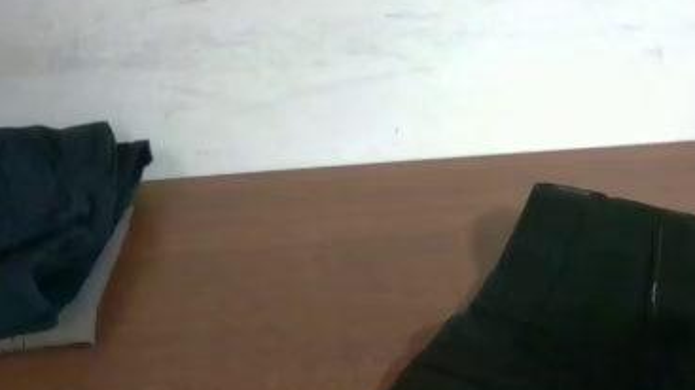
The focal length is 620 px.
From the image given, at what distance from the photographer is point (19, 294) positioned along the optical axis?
1.213 feet

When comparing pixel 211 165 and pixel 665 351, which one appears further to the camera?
pixel 211 165

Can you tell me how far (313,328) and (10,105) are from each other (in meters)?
0.373

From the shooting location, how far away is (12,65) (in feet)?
1.799

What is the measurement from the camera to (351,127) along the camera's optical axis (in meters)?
0.618

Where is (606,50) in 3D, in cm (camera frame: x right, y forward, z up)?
(25.6, 62.3, 14.3)

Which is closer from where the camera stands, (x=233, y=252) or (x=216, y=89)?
(x=233, y=252)

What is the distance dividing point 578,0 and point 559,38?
0.037 meters

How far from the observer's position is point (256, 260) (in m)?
0.473

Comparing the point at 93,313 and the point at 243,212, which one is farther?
the point at 243,212

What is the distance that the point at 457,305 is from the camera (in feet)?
1.372

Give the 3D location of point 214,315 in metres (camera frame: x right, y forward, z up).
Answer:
(-0.090, 0.411, -0.082)

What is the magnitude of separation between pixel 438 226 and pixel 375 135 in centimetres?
14.6

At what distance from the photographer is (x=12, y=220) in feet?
1.444

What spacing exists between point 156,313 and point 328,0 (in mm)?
318

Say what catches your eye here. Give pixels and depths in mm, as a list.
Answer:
- black cloth [616, 370]: 355 mm

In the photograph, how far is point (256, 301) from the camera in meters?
0.424

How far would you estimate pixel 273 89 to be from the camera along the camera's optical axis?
0.592 metres
